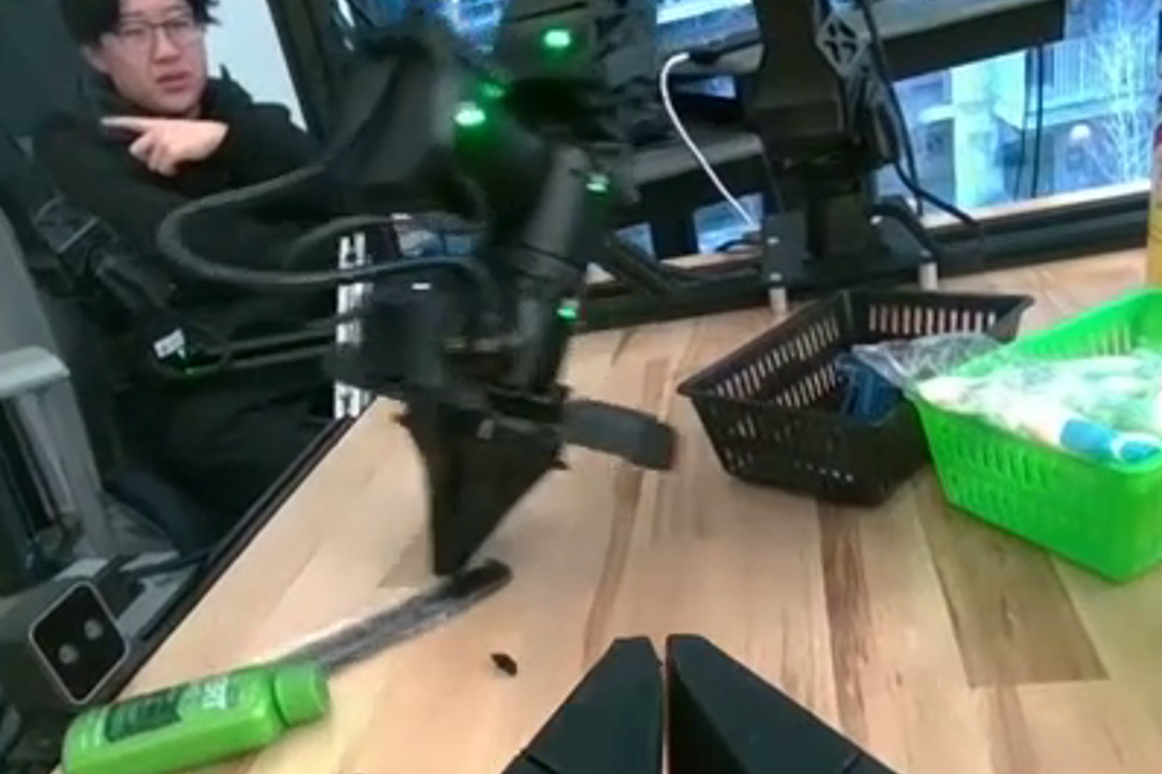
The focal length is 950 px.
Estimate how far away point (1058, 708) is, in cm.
30.5
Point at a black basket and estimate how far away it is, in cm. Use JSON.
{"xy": [792, 445], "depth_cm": 44.5}
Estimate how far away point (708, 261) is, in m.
0.80
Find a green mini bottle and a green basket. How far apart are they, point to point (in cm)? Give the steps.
Green mini bottle: pixel (217, 719), depth ≈ 36.2 cm
Green basket: pixel (1119, 518), depth ≈ 33.4 cm
Gap in the image plane ≈ 33.7 cm
Depth gap = 36.2 − 33.4 = 2.8 cm
Total distance = √(gap in the image plane² + depth gap²) = √(33.7² + 2.8²) = 33.8 cm
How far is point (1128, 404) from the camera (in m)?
0.36
